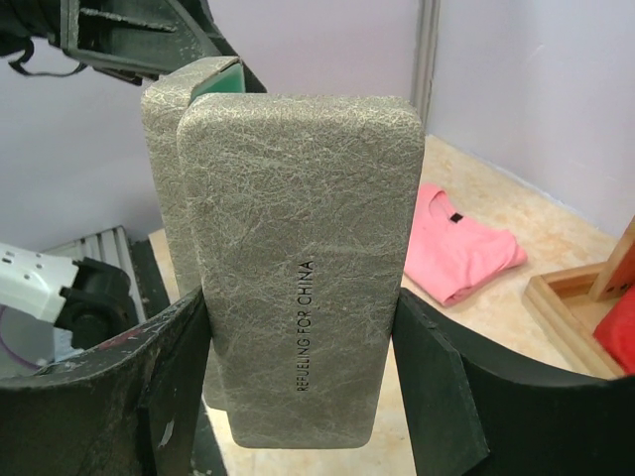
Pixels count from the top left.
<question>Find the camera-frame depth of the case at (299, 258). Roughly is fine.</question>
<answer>around 12 centimetres</answer>
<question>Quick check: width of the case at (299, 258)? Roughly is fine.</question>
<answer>around 6 centimetres</answer>
